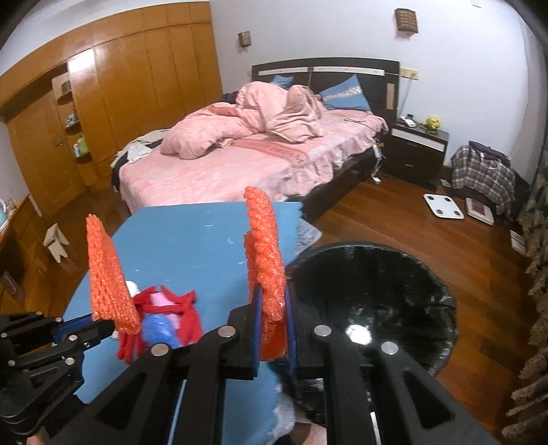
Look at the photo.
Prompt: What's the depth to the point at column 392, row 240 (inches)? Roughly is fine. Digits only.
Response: 44

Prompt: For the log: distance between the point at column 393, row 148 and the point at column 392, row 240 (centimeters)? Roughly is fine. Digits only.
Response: 88

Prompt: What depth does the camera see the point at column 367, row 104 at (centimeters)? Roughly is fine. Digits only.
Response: 158

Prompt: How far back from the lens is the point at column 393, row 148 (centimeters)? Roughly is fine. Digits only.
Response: 155

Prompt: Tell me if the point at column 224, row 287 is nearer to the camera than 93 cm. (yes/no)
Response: Yes.

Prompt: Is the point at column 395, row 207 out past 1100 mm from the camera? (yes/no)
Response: Yes.

